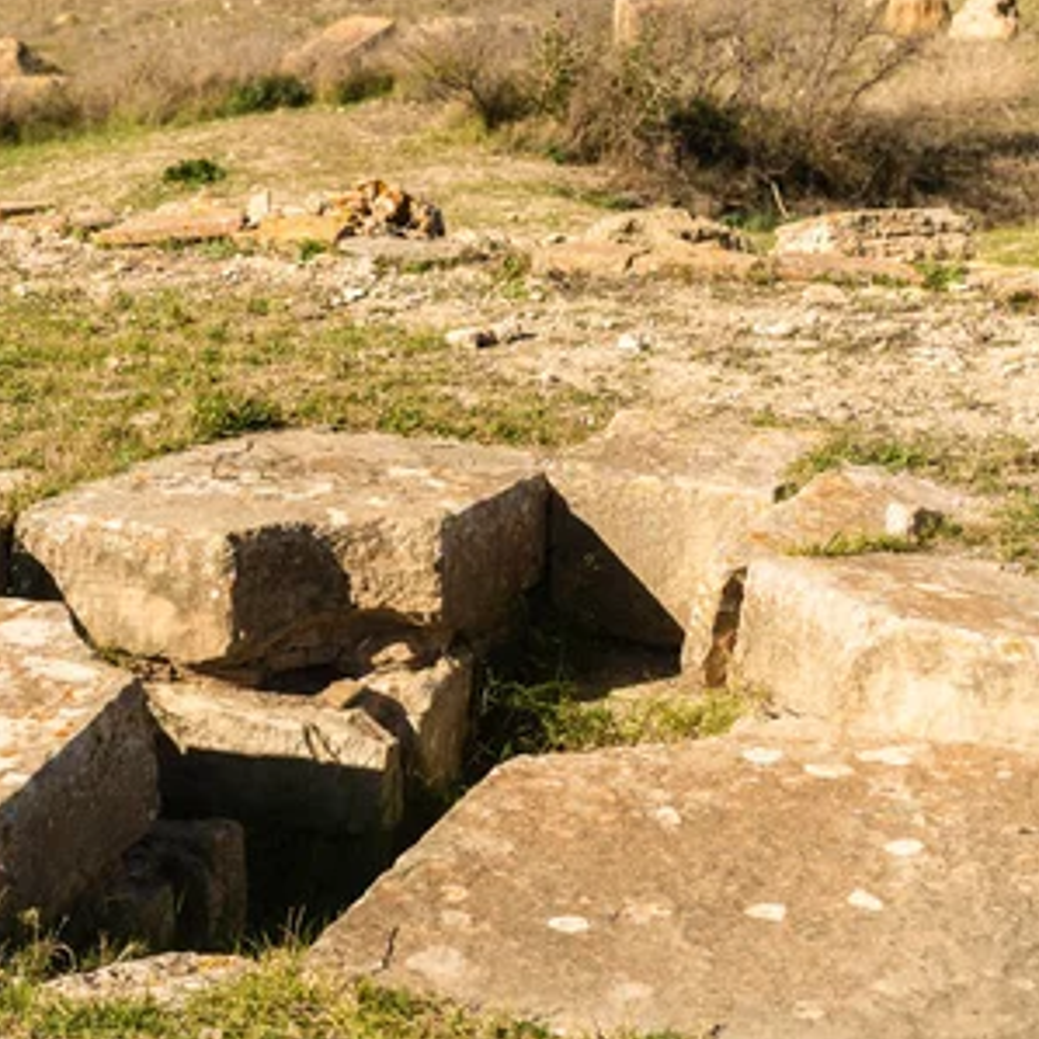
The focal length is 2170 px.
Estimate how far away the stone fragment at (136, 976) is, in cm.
354.9
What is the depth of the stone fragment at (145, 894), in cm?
427.7
